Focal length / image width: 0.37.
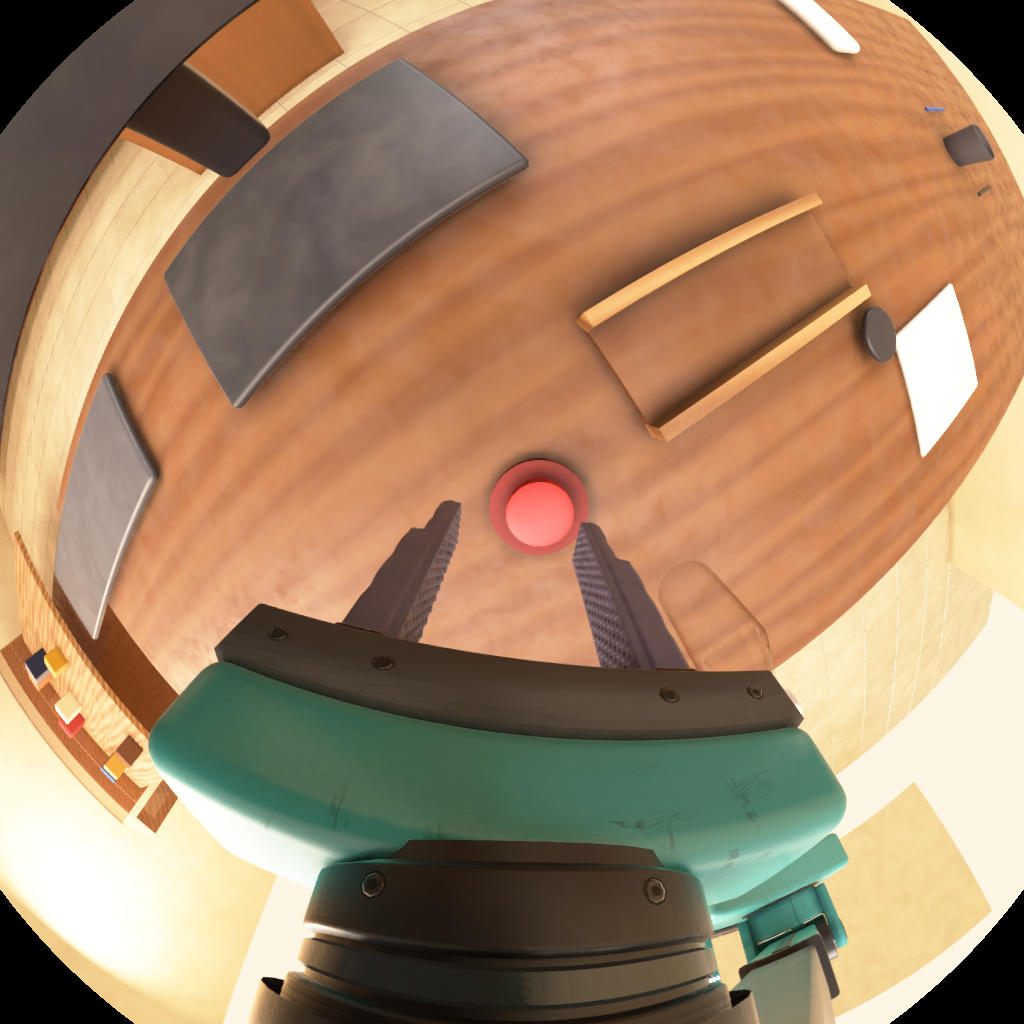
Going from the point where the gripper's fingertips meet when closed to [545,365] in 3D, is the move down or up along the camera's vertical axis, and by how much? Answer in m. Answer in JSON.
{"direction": "up", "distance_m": 0.124}

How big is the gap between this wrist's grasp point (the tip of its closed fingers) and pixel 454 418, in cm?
13.1

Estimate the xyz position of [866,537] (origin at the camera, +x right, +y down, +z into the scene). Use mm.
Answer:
(421, 30, 317)

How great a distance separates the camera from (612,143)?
0.21m

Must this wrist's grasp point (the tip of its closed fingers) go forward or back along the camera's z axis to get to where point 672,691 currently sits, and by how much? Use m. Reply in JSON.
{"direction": "back", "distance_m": 0.138}

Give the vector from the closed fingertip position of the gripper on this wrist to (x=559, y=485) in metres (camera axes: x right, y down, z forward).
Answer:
(0.033, -0.032, 0.087)

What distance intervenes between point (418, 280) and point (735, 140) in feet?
1.12

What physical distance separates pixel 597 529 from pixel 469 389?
0.16 m

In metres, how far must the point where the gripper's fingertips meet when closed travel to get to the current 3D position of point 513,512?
0.08

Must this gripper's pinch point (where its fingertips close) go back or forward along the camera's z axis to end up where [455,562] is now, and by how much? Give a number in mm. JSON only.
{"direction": "forward", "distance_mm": 126}

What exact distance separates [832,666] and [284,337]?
8.054 ft

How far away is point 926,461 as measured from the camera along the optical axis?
0.926ft

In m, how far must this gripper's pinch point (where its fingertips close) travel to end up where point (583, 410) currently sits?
0.13

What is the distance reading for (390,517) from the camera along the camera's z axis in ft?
1.06

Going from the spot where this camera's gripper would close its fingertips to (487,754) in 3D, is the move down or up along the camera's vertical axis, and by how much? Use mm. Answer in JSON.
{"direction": "down", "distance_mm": 26}

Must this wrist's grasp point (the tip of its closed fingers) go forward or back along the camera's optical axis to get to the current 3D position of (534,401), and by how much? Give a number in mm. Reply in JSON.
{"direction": "forward", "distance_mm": 81}

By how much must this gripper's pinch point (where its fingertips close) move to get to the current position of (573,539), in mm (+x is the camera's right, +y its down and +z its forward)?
(47, 12, 106)

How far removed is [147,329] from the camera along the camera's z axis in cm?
26.1

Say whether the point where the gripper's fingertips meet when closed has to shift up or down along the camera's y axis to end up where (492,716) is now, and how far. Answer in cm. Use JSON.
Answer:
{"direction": "down", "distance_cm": 2.4}

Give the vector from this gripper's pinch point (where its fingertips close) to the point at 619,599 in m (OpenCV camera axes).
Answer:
(0.034, 0.020, -0.079)
